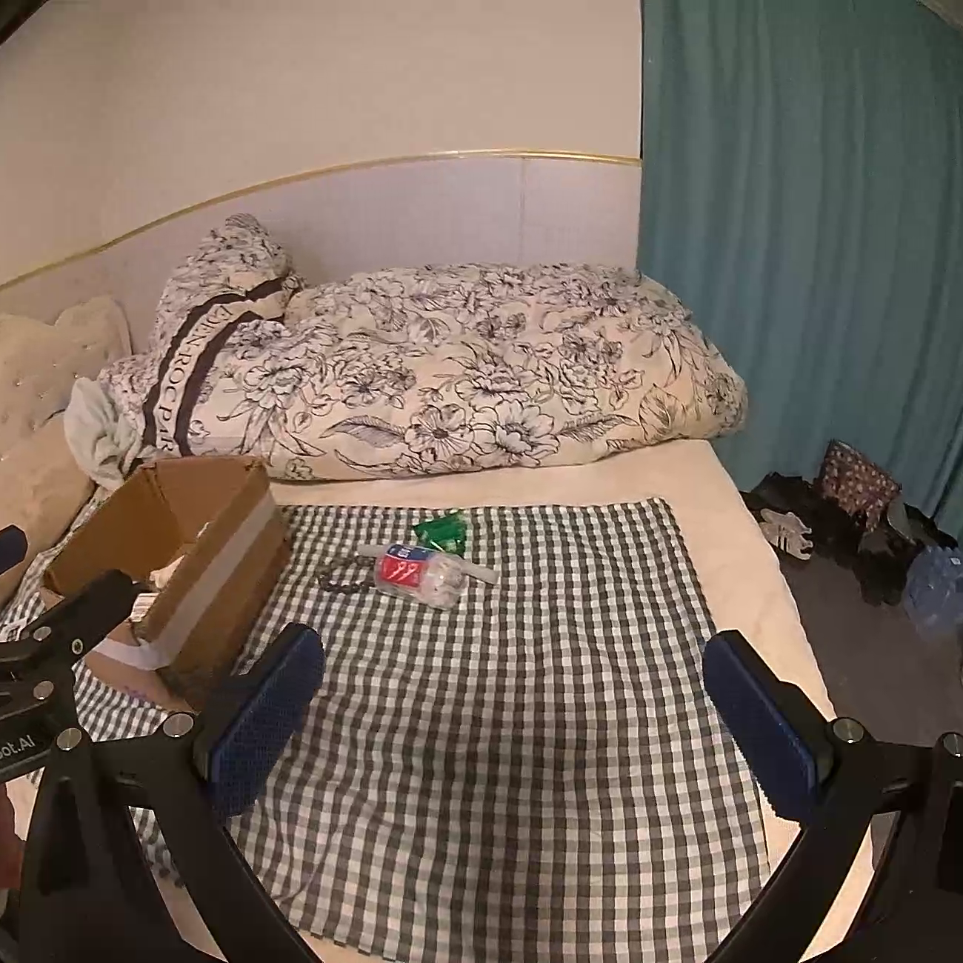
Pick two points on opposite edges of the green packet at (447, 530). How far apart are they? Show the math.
True span ≈ 6.2 cm
Endpoints: (419, 523), (466, 536)
Span in the image = √((466 − 419)² + (536 − 523)²) = 49 px
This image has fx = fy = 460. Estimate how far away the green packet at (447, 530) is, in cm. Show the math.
Depth = focal length × true span ÷ span in the image = 460 × 6.2 ÷ 49 = 58.2 cm
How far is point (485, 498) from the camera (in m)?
0.66
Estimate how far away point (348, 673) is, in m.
0.42
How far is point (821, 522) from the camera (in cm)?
146.8
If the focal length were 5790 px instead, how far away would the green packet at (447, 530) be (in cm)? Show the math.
Depth = focal length × true span ÷ span in the image = 5790 × 6.2 ÷ 49 = 732.6 cm
